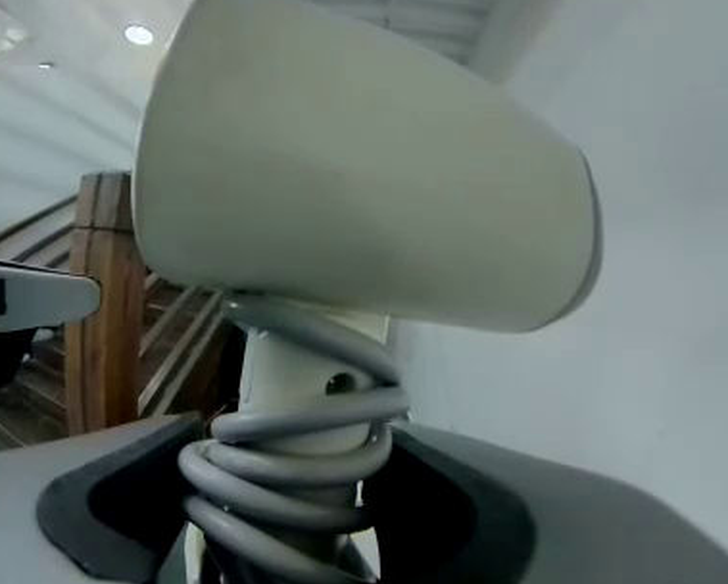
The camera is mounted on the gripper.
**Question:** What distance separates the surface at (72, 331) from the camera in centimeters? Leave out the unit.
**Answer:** 50

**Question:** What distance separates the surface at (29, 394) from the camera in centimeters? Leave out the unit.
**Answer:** 81

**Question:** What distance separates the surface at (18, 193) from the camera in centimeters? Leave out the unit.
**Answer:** 91

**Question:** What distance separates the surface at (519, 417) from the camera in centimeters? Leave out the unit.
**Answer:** 96

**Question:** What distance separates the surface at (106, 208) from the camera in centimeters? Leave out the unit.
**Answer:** 49

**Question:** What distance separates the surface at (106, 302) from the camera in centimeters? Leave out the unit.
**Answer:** 52

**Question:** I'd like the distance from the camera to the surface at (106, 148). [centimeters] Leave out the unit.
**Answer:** 160

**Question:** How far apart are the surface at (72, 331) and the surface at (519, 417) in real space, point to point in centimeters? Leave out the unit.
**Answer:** 139

